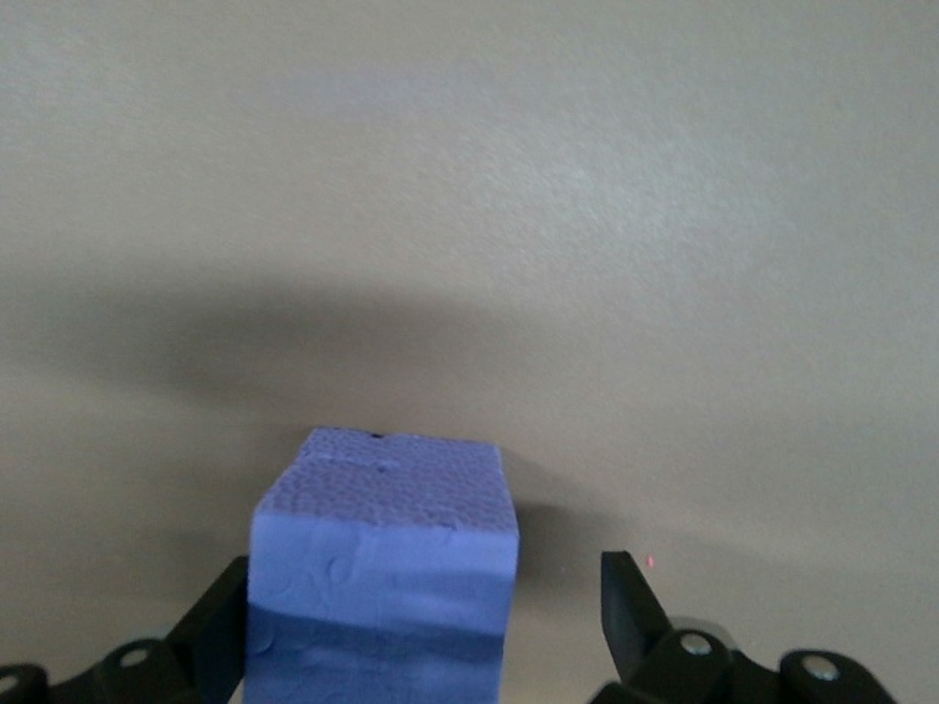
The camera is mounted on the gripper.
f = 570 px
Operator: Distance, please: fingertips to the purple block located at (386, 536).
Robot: The gap between the jaw tips and the purple block located at (386, 536) is about 1.8 in.
